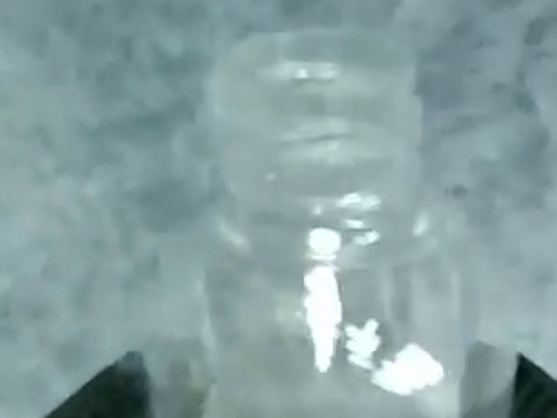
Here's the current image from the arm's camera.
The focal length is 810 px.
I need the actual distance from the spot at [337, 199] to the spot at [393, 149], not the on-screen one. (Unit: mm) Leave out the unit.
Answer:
10
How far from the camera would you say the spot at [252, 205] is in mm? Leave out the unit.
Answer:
116
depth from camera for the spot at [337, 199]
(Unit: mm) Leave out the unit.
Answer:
113
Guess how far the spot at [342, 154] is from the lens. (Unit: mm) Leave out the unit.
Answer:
110
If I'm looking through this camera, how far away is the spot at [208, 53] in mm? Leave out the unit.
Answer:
113
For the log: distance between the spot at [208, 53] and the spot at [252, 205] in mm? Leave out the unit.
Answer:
22
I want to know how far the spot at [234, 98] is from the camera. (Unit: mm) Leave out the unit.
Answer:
114
